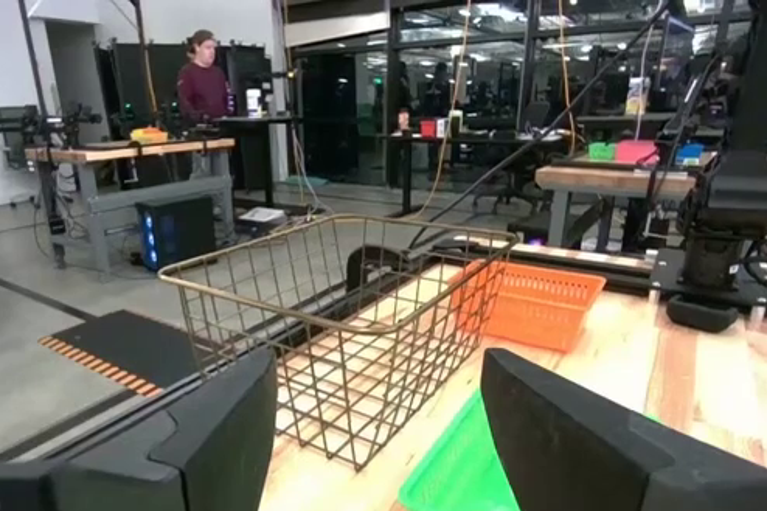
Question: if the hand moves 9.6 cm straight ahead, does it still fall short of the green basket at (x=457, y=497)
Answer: yes

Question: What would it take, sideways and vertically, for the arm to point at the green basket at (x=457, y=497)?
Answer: right by 6.4 cm, then down by 17.9 cm

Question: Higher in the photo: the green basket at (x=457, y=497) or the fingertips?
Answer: the fingertips

